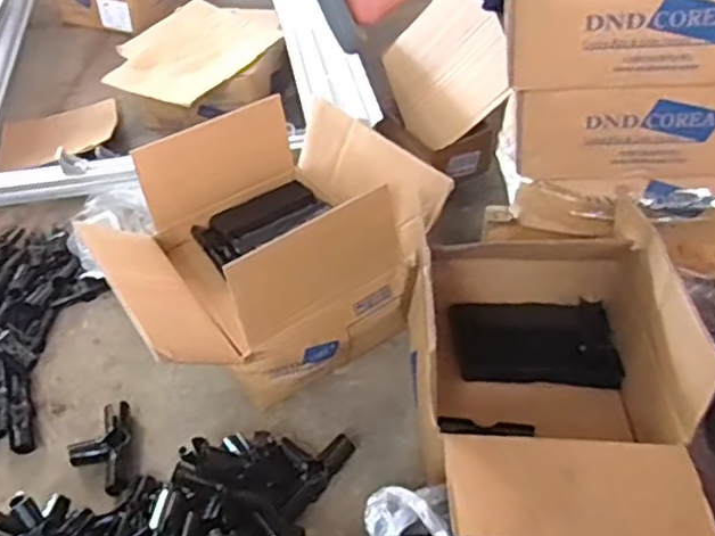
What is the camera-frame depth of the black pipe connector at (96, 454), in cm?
98.1
